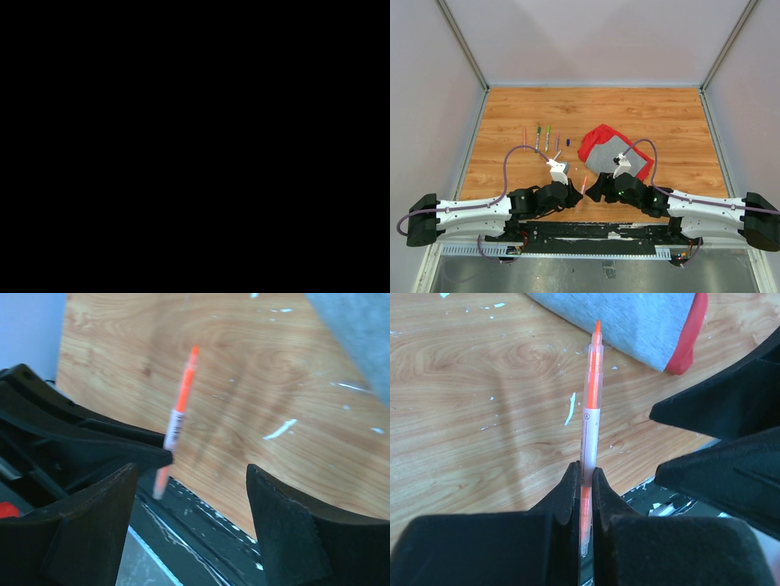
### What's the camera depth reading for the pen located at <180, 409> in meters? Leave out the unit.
0.162

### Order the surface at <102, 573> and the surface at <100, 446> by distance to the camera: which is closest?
surface at <102, 573>

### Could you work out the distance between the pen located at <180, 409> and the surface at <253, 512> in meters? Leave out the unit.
0.080

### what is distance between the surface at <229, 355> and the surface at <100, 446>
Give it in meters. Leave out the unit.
0.162

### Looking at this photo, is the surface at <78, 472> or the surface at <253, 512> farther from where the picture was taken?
surface at <78, 472>

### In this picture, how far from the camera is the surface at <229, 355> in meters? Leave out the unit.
0.249

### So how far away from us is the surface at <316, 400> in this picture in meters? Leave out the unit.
0.196

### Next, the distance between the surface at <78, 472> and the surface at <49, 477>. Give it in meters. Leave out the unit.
0.021

